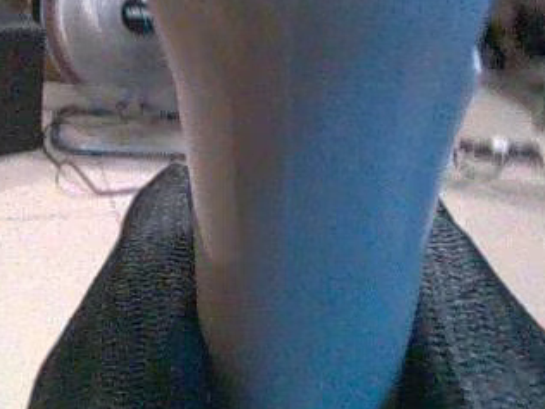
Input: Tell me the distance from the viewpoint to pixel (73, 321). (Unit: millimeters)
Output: 68 millimeters
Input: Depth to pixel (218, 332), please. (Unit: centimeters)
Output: 6.2 centimeters
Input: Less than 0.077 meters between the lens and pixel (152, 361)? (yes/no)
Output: Yes
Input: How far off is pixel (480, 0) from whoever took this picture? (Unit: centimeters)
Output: 6.7 centimeters
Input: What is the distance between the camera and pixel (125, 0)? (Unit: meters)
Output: 1.357 meters
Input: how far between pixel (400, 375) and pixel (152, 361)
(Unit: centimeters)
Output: 2.4 centimeters
